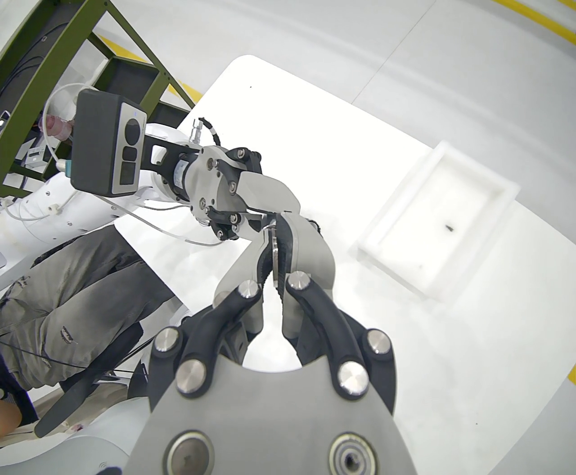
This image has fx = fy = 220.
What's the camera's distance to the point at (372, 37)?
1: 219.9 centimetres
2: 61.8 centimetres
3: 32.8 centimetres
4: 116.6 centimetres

4

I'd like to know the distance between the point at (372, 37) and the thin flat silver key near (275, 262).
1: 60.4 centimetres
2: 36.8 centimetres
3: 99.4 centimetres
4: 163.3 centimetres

4

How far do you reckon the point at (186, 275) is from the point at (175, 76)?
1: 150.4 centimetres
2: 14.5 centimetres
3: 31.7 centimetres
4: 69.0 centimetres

1

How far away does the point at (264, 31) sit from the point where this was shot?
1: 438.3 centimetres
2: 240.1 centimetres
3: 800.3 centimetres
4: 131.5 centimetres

4

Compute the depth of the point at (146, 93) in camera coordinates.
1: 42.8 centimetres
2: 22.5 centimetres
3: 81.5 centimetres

3

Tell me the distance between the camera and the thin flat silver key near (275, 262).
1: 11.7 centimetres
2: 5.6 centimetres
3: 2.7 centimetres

1

